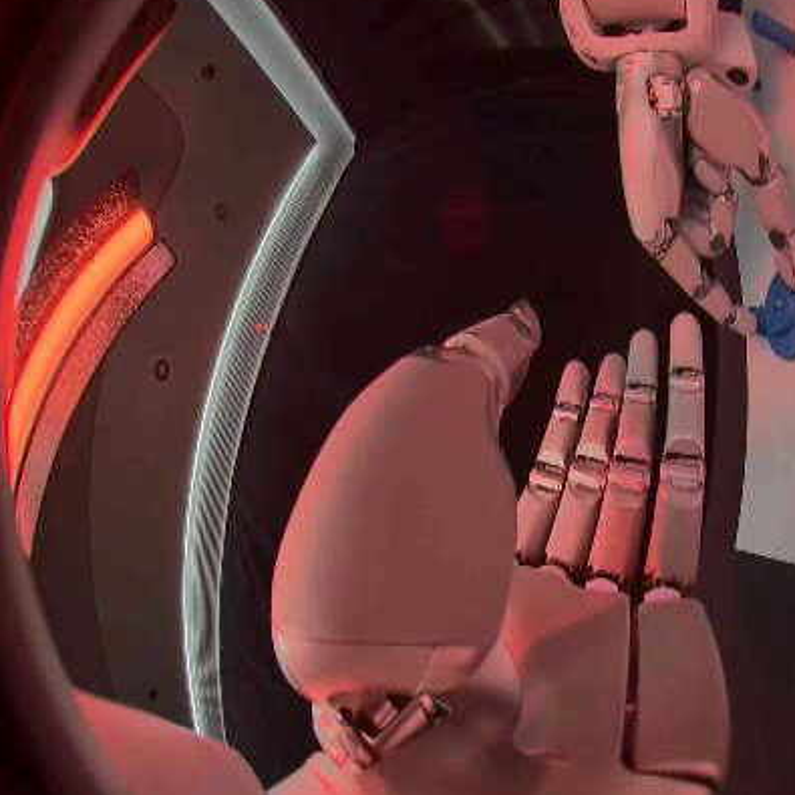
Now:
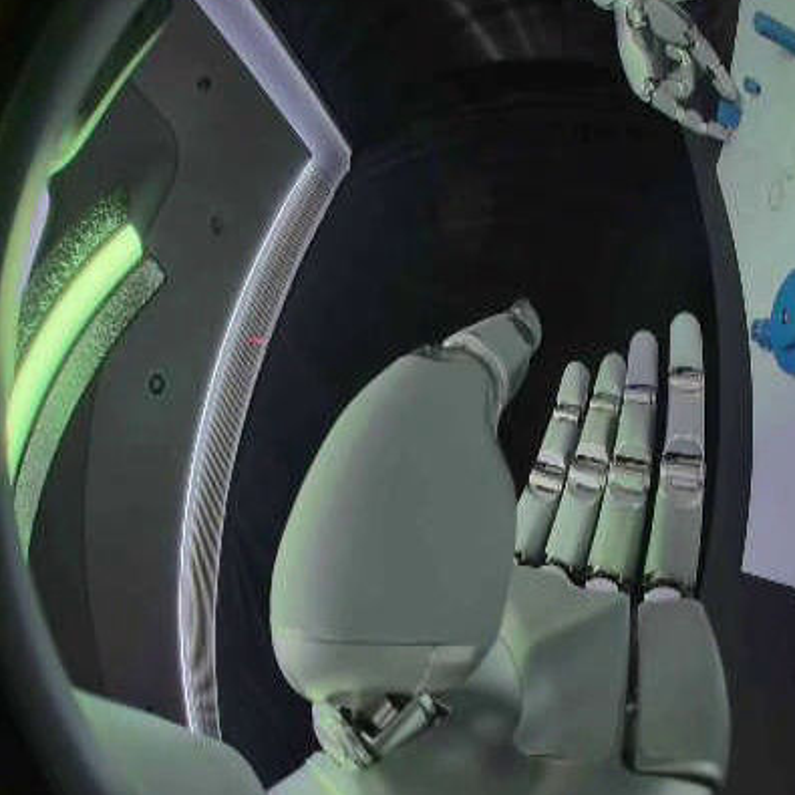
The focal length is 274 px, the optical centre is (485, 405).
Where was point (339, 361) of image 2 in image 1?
[343, 348]
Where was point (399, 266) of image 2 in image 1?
[403, 255]
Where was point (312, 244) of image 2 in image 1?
[316, 232]
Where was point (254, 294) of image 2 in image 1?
[258, 282]
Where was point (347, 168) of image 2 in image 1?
[350, 155]
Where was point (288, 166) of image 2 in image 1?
[292, 153]
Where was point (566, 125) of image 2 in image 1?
[571, 118]
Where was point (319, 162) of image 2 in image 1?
[322, 149]
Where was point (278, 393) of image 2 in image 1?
[282, 380]
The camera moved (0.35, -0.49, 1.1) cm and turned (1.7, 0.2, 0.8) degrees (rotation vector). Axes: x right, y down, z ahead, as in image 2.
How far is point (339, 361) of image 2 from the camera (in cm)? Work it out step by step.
In image 1: (343, 348)
Lens distortion: too large to triangulate
Depth by eye ≈ 79.3 cm
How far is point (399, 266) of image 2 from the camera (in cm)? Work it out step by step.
In image 1: (403, 255)
Lens distortion: too large to triangulate
Depth by eye ≈ 82.0 cm
